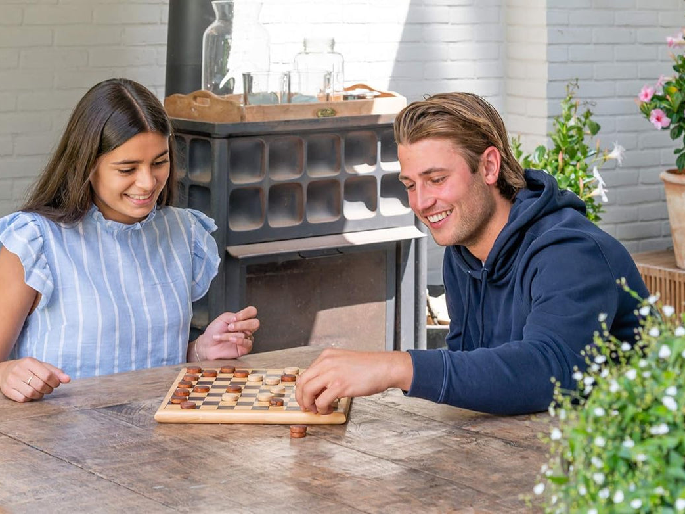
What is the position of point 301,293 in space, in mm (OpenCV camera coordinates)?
(-139, 122, 3972)

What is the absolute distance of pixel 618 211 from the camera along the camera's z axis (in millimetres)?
5523

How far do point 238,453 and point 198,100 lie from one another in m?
2.10

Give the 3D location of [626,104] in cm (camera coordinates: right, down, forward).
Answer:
(132, -71, 549)

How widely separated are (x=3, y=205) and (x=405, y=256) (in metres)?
1.41

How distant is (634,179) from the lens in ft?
18.2

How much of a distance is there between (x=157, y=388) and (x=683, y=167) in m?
3.27

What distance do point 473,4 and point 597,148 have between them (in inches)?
36.4

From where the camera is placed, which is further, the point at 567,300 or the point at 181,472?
the point at 567,300

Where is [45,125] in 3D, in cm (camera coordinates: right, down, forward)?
(-104, -46, 414)

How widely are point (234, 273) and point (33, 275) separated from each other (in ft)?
4.14

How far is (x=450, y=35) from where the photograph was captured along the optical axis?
5.23 meters

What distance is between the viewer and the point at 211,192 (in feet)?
12.1

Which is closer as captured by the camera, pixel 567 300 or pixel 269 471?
pixel 269 471

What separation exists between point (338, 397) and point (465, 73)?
11.7ft

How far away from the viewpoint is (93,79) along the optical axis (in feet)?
13.8

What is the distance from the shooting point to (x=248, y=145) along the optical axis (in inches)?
148

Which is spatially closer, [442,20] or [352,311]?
[352,311]

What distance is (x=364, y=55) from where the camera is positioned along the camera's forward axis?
4.98m

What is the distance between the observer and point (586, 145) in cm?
475

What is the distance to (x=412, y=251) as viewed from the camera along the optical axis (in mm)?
4196

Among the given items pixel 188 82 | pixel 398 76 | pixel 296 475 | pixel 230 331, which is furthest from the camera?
pixel 398 76

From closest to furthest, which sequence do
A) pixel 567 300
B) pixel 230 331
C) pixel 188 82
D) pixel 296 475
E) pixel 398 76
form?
pixel 296 475, pixel 567 300, pixel 230 331, pixel 188 82, pixel 398 76
